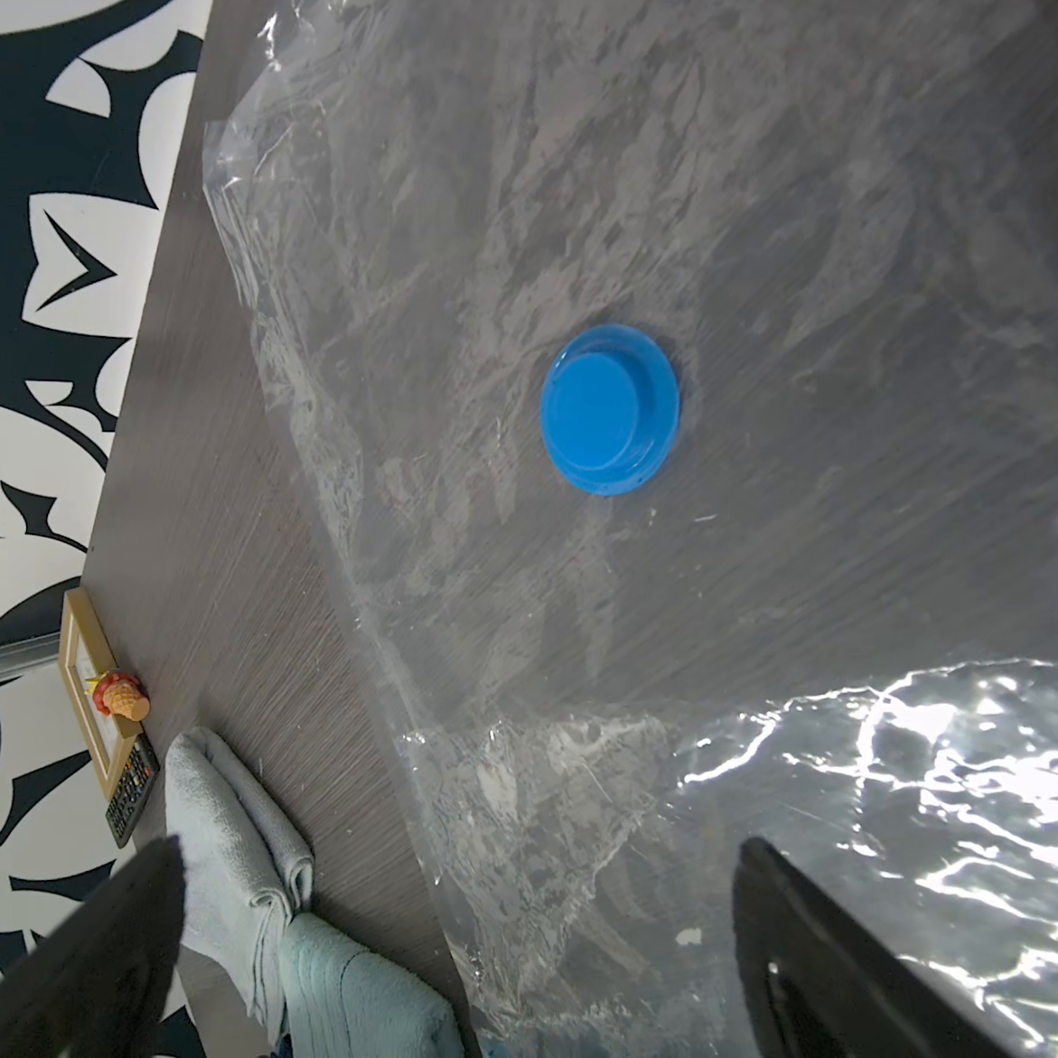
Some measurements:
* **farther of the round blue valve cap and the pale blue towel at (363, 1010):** The pale blue towel
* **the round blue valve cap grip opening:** 4.6 cm
